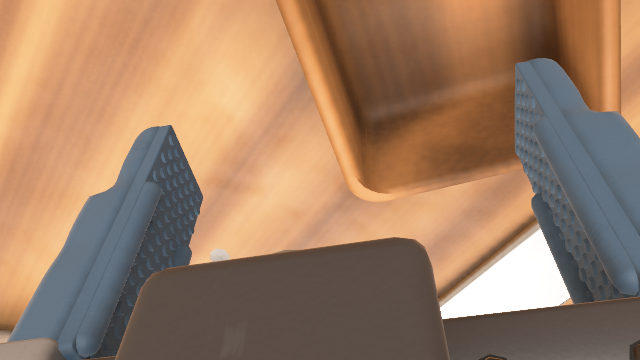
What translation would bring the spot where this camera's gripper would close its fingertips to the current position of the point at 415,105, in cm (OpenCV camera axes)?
(3.2, -1.8, 6.6)

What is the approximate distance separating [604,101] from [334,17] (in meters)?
0.096

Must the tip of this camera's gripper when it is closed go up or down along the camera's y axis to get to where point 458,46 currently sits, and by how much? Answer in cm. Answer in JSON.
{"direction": "up", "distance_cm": 3.8}

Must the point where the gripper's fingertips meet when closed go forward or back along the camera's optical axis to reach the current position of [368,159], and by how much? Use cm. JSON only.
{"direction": "forward", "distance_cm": 4.7}

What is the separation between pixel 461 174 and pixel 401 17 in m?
0.064

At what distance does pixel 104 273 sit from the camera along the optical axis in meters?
0.111

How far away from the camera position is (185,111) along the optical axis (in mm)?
236

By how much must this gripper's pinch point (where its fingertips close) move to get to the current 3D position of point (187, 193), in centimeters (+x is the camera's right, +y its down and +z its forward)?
(-4.6, 1.7, 0.1)

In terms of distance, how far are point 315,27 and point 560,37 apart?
9.1 centimetres

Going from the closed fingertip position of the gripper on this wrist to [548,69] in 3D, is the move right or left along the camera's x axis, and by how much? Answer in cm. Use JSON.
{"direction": "right", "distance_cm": 4.9}

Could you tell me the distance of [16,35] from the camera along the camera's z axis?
217 mm

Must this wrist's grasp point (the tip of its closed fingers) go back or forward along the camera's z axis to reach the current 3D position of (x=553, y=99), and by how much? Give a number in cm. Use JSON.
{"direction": "back", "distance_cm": 3.3}

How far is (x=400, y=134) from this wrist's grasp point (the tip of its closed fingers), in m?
0.061

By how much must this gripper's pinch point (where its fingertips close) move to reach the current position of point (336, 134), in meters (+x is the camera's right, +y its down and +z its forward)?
(-0.002, -0.002, 0.018)

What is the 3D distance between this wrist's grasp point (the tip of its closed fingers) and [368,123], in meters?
0.069

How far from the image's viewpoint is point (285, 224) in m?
0.274

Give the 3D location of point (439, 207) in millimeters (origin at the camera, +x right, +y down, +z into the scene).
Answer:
(58, 13, 265)

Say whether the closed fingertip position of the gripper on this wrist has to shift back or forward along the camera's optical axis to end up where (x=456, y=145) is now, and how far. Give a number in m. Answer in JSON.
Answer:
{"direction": "forward", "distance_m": 0.039}

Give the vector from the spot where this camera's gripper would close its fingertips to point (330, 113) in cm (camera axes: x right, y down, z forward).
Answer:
(-0.4, -0.8, 1.4)

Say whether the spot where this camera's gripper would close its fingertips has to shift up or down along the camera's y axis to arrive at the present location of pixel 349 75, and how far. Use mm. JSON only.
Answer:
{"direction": "up", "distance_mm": 28}
